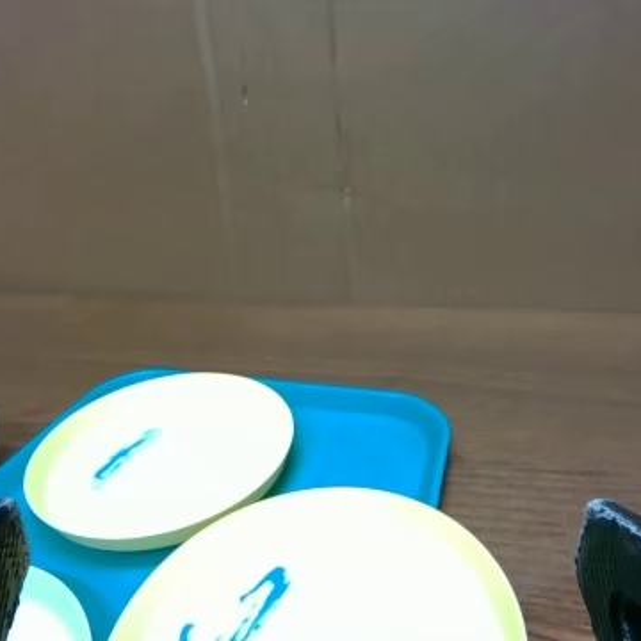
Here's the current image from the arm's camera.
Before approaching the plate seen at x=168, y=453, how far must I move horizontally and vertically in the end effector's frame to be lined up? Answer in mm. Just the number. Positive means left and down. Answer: 98, 194
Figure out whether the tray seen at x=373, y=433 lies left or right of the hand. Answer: right
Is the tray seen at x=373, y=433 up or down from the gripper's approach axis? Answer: down
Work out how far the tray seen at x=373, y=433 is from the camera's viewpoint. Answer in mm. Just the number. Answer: 422
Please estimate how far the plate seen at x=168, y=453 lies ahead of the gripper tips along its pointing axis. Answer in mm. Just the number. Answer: 270
